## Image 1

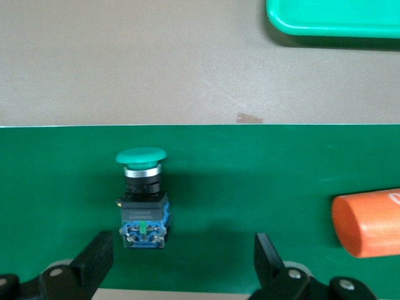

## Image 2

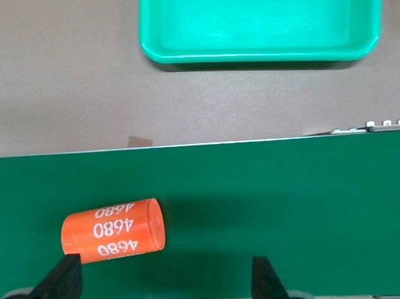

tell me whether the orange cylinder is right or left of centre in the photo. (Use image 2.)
Left.

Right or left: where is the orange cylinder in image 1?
Right.

